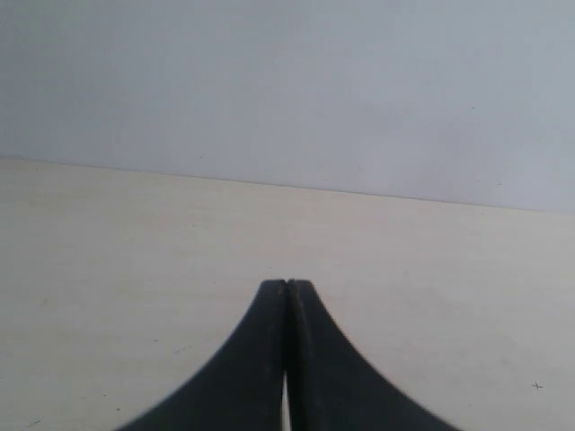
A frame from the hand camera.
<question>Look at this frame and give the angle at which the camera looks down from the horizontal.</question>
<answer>Approx. 27°.</answer>
